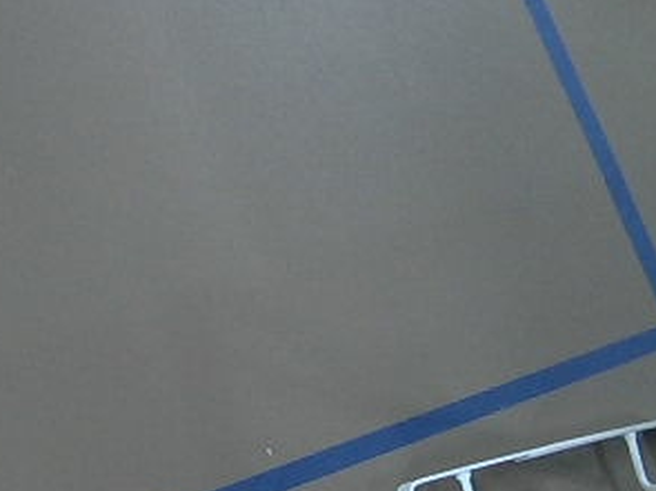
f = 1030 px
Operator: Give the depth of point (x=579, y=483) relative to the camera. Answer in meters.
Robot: Point (x=579, y=483) sits about 0.453 meters away.
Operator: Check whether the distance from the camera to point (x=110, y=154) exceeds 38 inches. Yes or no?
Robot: no
